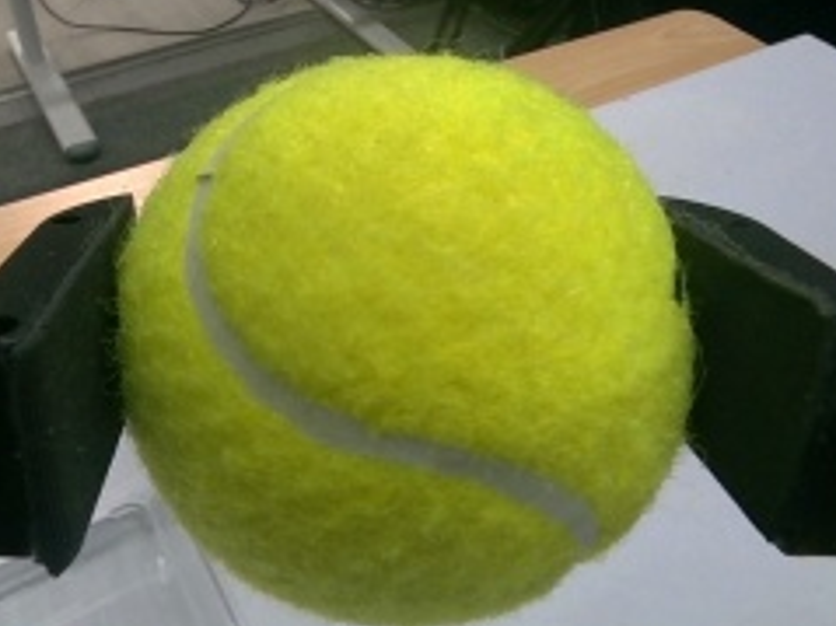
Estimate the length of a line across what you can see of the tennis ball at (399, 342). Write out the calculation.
Actual size ≈ 6.9 cm
Endpoints: (120, 342), (690, 342)
Size in the image = 690 - 120 = 570 px
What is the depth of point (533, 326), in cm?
7.9
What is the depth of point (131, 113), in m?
1.66
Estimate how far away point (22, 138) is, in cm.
159.3
